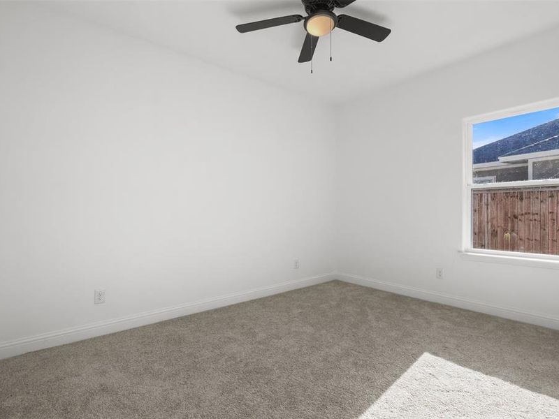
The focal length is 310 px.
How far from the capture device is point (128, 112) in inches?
109

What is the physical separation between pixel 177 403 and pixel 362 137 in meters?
3.63

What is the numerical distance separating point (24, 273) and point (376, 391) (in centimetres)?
254

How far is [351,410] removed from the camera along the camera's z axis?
160 centimetres

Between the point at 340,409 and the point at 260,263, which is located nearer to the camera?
the point at 340,409

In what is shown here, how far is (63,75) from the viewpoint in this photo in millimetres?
2453

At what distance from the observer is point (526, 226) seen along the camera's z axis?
2.86m

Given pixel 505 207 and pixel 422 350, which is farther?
pixel 505 207

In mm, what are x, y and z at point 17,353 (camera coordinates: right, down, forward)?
(-1875, 1035, 2268)

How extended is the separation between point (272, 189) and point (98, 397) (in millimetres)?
2593

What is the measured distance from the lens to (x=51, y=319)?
241 cm

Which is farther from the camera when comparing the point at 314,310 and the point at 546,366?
the point at 314,310

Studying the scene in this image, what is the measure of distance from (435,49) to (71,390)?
3.88 m

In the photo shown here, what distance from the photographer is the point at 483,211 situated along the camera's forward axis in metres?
3.13

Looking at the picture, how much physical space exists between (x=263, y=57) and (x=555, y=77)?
260cm

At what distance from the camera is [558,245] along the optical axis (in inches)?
104

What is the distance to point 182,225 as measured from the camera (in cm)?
308

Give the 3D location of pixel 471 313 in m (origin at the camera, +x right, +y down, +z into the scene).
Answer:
(1.90, 1.02, 3.03)

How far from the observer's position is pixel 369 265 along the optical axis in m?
4.10

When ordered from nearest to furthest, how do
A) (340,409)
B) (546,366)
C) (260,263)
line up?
1. (340,409)
2. (546,366)
3. (260,263)

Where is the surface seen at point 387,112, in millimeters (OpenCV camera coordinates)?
(1365, -1231, 3891)

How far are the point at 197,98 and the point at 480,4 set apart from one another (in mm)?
2546

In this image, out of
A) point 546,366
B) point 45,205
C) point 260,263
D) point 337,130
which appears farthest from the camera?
point 337,130
